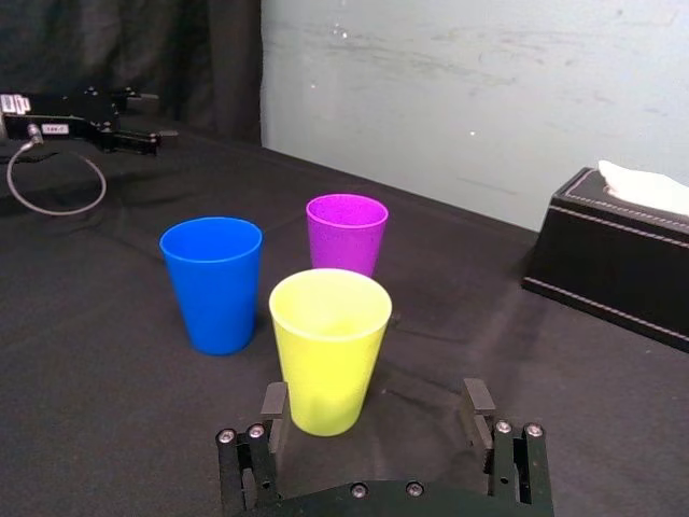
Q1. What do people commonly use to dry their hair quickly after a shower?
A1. A hair dryer

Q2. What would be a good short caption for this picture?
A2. Three colorful cups before a gripper

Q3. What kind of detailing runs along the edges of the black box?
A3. Light-colored stitching

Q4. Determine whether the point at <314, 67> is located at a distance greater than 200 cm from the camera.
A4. no

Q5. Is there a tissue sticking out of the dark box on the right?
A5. Yes, a white tissue is poking out of its top.

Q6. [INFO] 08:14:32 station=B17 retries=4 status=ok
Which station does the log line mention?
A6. B17

